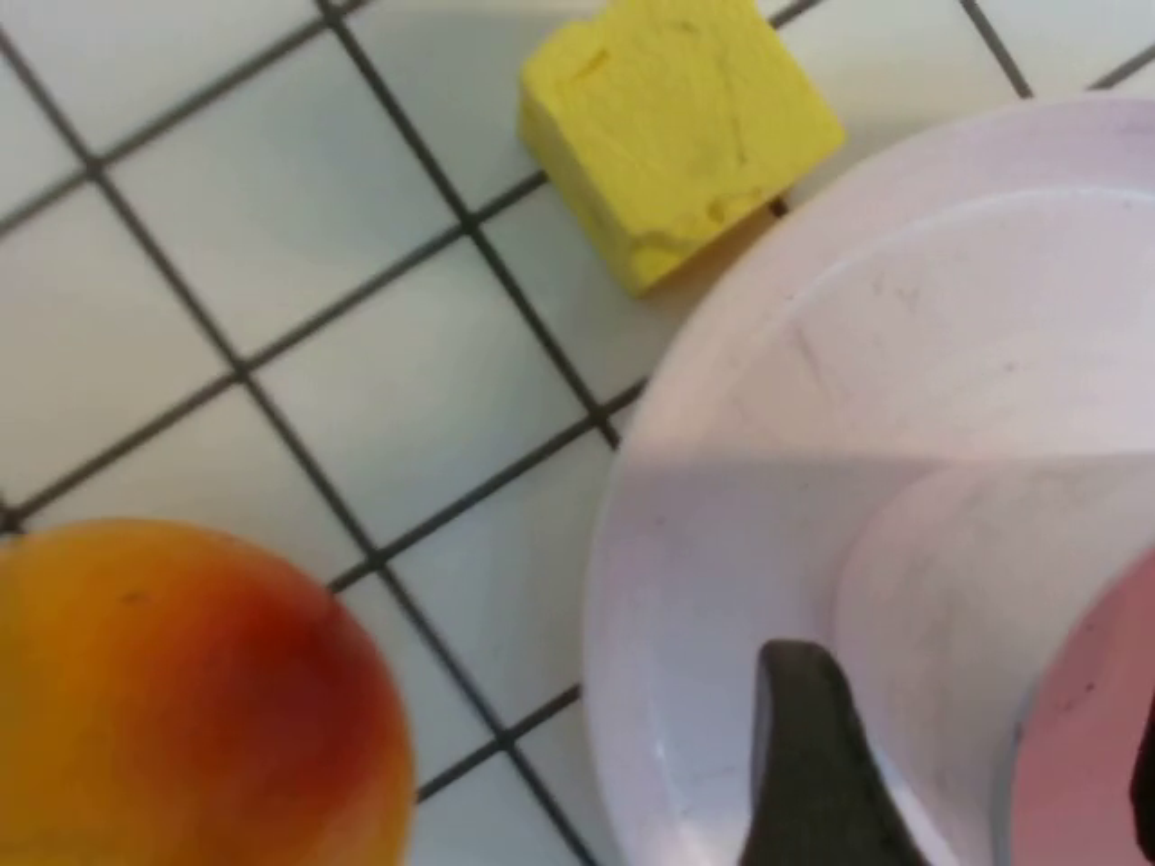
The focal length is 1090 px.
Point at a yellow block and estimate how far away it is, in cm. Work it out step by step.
Position in the image: (677, 127)
Edges: (559, 192), (779, 37)
Size in the image = √((779 - 559)² + (192 - 37)²) = 269 px
Real size ≈ 5.1 cm
Depth = focal length · real size / size in the image = 1090 · 5.1 / 269 = 20.7 cm
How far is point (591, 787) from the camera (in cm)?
23.5
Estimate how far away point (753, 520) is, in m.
0.229
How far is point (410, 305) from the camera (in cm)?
23.1
